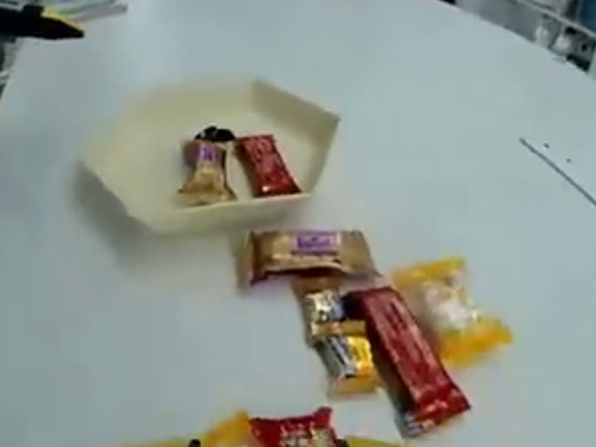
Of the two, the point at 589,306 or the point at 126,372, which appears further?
the point at 589,306

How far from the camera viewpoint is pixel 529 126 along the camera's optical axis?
48.4cm

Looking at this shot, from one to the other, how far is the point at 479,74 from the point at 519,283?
466 mm

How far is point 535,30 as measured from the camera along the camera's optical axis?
2.68 meters

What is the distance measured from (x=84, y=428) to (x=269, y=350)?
0.11 meters

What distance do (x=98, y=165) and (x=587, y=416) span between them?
398mm

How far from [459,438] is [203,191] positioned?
0.22 metres

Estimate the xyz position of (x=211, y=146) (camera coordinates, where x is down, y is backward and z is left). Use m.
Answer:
(-0.059, -0.307, 0.064)

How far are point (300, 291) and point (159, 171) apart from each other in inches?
6.24

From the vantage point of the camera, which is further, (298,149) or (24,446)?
(298,149)

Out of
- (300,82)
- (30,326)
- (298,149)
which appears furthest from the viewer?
(300,82)

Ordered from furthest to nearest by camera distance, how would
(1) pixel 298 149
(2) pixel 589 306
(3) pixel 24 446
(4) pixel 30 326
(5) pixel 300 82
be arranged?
1. (5) pixel 300 82
2. (1) pixel 298 149
3. (2) pixel 589 306
4. (4) pixel 30 326
5. (3) pixel 24 446

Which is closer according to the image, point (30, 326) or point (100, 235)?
point (30, 326)

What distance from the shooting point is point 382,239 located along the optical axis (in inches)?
11.50

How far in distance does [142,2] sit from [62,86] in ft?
1.72

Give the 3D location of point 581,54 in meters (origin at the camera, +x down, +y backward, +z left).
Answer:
(-1.492, -2.761, -2.423)

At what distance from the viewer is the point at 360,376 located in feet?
0.66

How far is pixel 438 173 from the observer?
1.195 feet

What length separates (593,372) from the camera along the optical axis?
216 mm

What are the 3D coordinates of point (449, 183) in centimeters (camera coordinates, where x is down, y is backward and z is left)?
(-3.7, -35.6, -13.5)

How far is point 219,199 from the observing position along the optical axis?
0.916 ft

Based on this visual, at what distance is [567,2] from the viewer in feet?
6.14

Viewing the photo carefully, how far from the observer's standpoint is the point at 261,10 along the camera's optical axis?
780 millimetres
